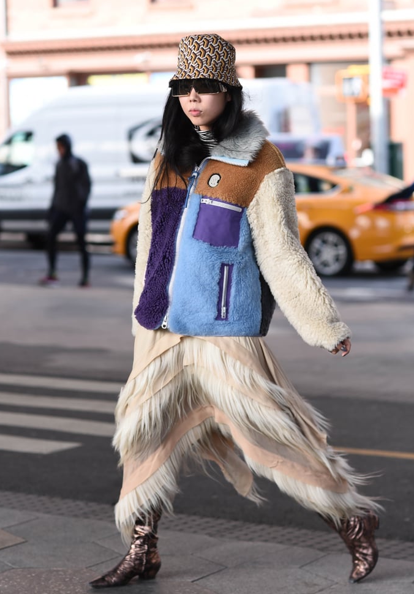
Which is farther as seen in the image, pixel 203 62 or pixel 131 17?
pixel 131 17

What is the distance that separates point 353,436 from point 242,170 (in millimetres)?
2999

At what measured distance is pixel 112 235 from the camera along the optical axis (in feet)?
54.1

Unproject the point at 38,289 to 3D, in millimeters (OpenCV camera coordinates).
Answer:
(-2000, -84, 14048)

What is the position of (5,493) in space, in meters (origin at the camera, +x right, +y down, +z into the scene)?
(-0.93, 0.90, 5.43)

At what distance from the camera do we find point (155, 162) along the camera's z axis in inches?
161

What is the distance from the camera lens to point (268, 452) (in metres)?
3.91

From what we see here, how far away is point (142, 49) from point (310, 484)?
2596 cm

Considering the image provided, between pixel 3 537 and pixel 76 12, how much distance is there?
87.8 ft

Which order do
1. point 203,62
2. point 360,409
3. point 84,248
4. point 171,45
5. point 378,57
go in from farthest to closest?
point 171,45, point 378,57, point 84,248, point 360,409, point 203,62

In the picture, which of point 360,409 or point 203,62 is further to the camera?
point 360,409

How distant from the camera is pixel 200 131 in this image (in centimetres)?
403

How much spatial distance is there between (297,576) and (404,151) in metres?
22.9

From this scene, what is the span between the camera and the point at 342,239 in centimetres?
1534

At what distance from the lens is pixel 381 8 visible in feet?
71.9

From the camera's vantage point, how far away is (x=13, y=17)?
3061 cm

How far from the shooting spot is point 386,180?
1620 centimetres

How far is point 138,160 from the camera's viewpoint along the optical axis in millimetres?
19519

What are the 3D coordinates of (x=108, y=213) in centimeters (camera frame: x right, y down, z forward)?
(-165, -140, 1973)

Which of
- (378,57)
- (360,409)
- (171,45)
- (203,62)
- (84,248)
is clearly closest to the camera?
(203,62)

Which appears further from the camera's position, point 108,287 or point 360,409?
point 108,287

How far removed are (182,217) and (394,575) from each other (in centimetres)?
147

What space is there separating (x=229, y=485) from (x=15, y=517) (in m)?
1.12
